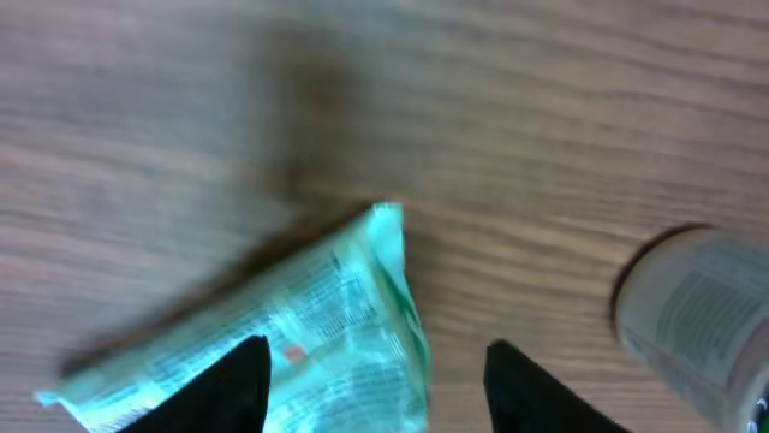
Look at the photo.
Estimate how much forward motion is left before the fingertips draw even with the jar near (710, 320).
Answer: 1.4 inches
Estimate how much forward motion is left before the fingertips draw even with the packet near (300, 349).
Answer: 1.2 inches
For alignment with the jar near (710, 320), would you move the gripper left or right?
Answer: right
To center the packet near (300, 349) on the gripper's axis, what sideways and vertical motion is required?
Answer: left 1.1 inches, down 1.0 inches
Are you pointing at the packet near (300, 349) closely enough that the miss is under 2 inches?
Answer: yes
